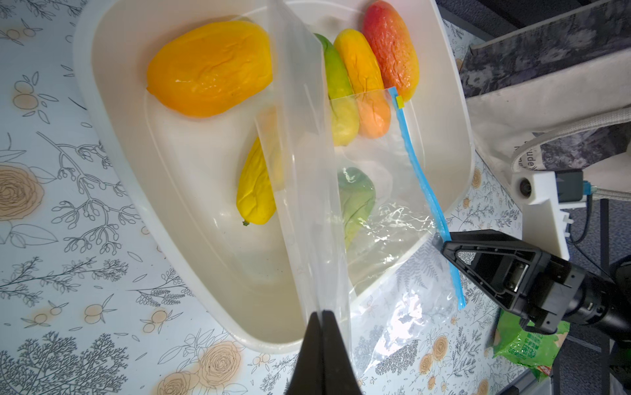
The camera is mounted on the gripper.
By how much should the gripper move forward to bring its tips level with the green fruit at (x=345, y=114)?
About 18.6 centimetres
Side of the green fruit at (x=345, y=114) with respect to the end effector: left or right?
Right
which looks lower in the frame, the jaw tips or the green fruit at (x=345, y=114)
The jaw tips
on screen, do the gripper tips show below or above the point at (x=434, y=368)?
Above
